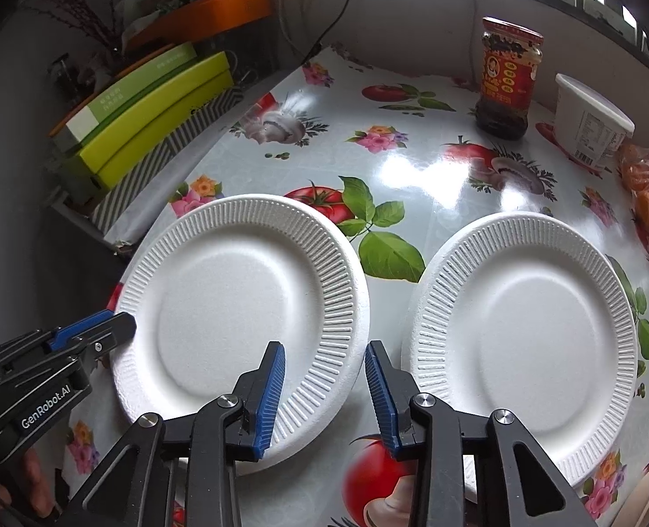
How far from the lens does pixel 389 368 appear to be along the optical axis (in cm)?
9.4

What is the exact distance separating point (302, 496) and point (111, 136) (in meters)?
0.392

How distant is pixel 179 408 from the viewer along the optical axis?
0.419 ft

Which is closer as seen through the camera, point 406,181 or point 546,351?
point 546,351

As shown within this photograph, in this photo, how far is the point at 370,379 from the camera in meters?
0.102

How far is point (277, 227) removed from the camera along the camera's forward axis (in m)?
0.165

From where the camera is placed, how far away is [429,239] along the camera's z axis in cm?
17.0

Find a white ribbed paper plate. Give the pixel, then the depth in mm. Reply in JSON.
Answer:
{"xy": [244, 306], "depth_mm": 156}

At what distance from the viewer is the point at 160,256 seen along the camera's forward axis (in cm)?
17.3

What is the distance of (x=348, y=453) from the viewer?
4.34 inches

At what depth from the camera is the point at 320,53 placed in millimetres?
317

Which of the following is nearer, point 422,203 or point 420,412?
point 420,412

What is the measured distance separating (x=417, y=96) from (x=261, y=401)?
38.1cm

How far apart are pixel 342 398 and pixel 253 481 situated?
0.073 m

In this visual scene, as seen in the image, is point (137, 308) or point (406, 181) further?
point (406, 181)

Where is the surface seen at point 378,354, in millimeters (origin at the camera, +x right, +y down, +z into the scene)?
(22, 37, 103)

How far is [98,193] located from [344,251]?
1.137 feet

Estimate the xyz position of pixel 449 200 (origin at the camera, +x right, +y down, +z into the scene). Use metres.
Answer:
(0.095, -0.049, 0.186)

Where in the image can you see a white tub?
(587, 120)

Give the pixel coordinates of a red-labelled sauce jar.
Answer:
[508,76]
